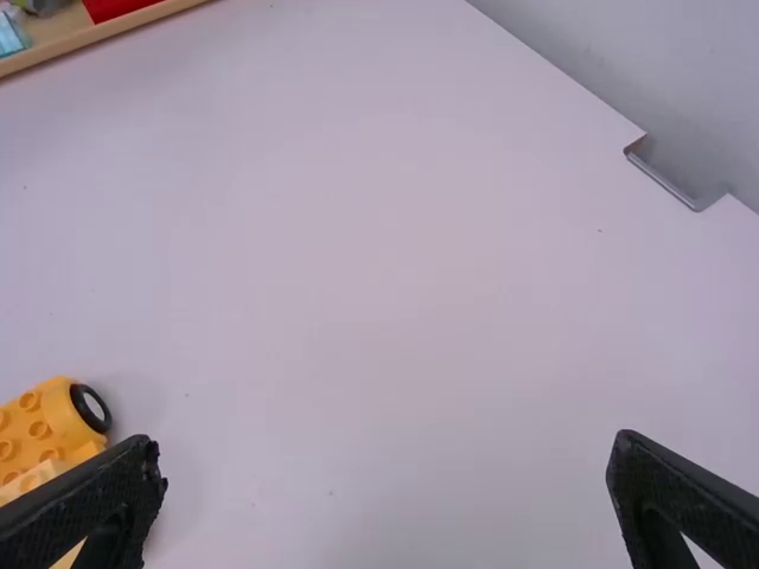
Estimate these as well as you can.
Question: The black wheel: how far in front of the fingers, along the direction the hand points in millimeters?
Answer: 107 mm

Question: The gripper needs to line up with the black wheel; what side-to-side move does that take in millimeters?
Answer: left: 143 mm

